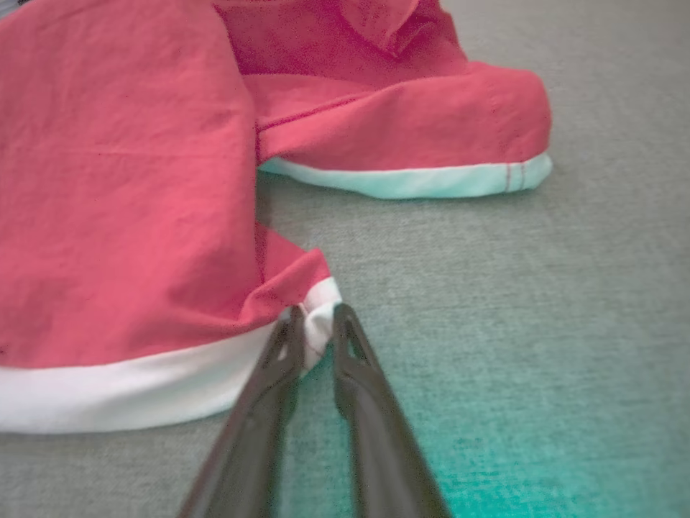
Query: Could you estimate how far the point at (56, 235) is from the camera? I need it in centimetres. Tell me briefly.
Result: The point at (56, 235) has a depth from the camera of 11.2 cm.
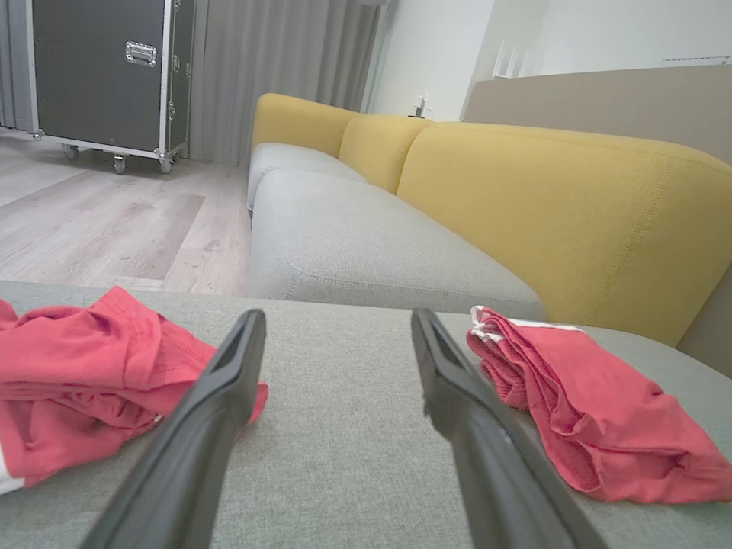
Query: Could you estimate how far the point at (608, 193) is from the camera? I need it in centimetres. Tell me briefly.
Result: The point at (608, 193) has a depth from the camera of 75.5 cm.
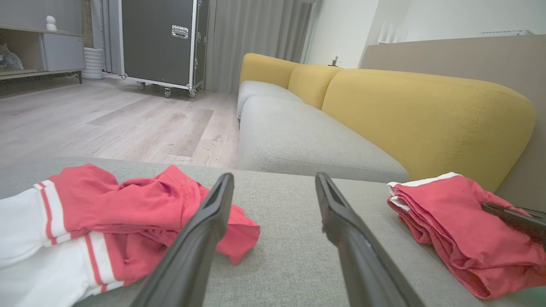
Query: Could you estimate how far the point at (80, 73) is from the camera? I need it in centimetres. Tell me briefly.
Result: The point at (80, 73) has a depth from the camera of 210.9 cm.
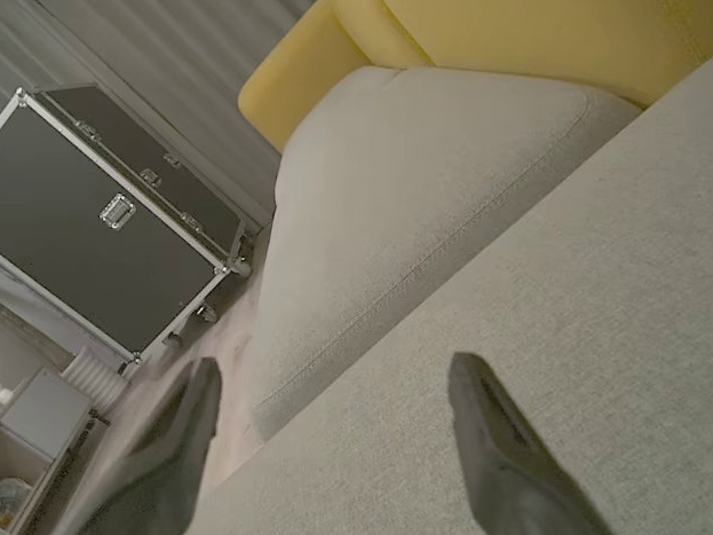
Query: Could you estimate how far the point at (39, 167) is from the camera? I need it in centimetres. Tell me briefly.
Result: The point at (39, 167) has a depth from the camera of 245.8 cm.
